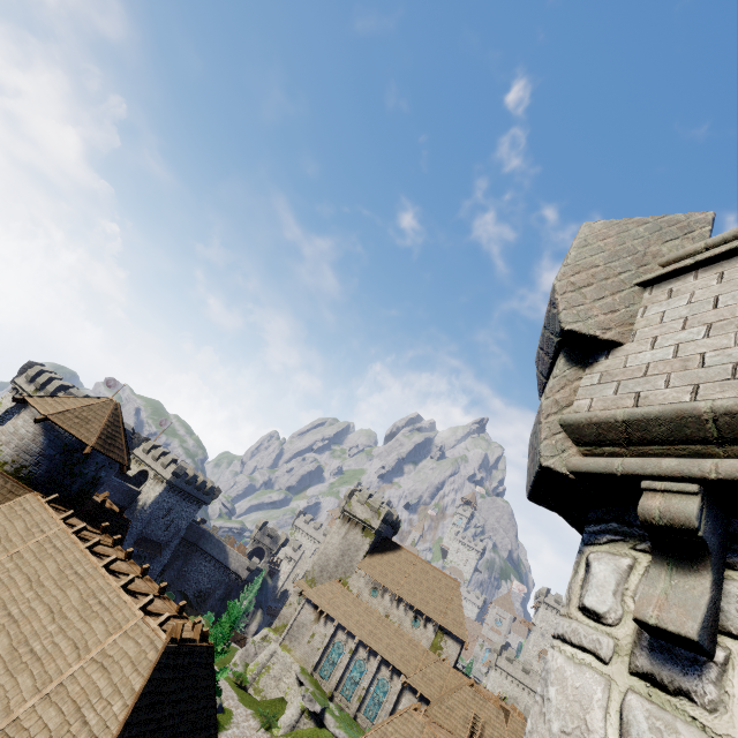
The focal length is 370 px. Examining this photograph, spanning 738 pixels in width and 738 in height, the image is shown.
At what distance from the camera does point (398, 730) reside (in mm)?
24359

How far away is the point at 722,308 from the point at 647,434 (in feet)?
3.89

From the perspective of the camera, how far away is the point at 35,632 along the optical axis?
11.9m

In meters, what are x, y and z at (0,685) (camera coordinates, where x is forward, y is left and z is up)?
(10.61, 10.59, -9.10)

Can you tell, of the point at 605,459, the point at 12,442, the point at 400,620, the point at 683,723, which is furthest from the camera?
the point at 400,620

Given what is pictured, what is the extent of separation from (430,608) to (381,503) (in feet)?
45.6

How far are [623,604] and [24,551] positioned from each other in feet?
65.1

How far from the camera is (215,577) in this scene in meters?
63.6

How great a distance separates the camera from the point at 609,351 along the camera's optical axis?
3.45 metres

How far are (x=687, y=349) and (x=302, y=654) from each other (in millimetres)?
52324

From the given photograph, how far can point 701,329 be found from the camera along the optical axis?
2834 mm

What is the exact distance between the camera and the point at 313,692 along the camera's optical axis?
36.6m

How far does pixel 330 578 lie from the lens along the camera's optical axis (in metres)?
49.2

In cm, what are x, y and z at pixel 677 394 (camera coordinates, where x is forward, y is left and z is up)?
(262, -219, -18)

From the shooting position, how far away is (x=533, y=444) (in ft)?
11.9

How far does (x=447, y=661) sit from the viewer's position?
38406 millimetres

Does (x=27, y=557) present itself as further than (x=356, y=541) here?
No

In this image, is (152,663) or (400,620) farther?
(400,620)

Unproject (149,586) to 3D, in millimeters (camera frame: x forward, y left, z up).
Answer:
(15789, 9399, -9301)

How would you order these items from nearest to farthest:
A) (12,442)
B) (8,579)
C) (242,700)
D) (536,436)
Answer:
(536,436) < (8,579) < (12,442) < (242,700)

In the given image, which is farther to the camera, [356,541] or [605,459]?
[356,541]

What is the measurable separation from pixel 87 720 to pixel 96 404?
14535 mm

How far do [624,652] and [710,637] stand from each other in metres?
0.49
